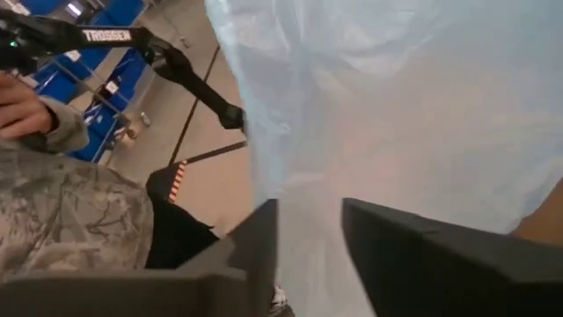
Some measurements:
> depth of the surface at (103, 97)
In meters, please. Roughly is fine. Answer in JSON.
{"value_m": 3.3}
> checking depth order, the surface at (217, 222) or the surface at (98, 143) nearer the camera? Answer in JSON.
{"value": "surface at (217, 222)"}
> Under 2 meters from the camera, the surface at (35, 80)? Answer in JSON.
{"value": false}
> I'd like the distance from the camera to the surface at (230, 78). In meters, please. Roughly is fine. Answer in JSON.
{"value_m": 3.1}
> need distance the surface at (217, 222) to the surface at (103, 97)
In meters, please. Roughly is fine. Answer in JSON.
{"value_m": 2.4}
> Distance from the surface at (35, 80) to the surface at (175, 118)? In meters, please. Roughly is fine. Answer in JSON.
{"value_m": 1.3}
